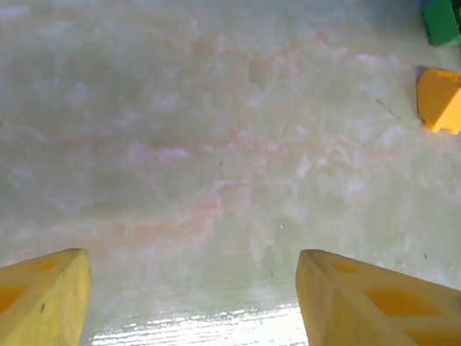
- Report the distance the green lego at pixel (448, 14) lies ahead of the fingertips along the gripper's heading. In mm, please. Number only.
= 180
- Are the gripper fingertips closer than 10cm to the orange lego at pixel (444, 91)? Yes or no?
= no
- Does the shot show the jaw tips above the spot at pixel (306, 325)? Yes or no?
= yes
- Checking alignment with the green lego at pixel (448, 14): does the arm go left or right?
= right
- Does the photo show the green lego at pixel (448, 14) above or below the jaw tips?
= above
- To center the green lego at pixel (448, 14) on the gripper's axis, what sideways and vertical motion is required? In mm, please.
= right: 173 and up: 31
